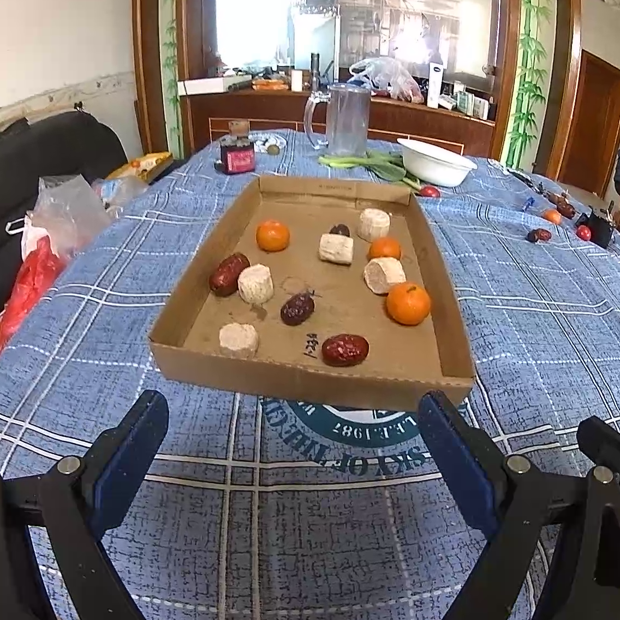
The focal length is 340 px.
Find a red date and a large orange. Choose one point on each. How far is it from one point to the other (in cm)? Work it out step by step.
Red date: pixel (345, 350), depth ≈ 22.0 cm
Large orange: pixel (407, 304), depth ≈ 24.5 cm
Difference across the image ≈ 6.1 cm
Depth difference = 24.5 − 22.0 = 2.5 cm
Straight-line distance = √(difference across the image² + depth difference²) = √(6.1² + 2.5²) = 6.6 cm
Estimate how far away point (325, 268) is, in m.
0.316
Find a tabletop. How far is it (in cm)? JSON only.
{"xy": [541, 346], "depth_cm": 24.2}
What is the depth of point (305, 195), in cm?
42.6
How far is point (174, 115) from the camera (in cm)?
137.3
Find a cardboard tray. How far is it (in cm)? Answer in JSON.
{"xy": [296, 376], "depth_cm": 18.9}
